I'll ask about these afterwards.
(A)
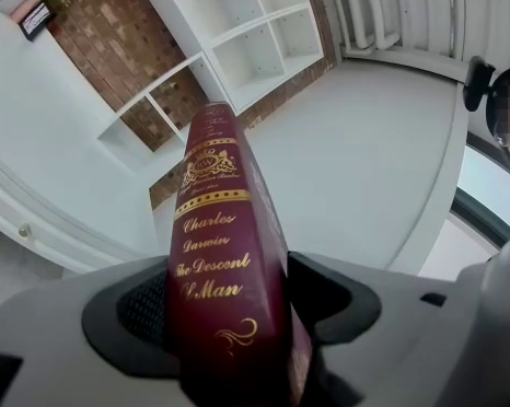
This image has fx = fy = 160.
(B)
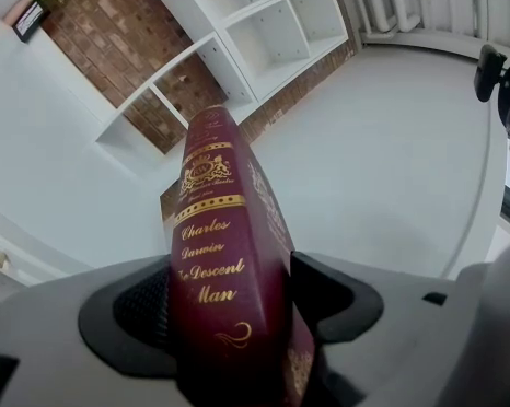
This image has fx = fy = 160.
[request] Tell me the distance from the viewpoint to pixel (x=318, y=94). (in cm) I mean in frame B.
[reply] 92.6
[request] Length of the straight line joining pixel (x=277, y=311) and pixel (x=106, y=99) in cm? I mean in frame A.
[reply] 97.5
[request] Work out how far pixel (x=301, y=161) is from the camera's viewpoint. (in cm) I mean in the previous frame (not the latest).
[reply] 81.6
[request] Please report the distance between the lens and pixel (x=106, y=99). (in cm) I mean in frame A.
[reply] 49.5
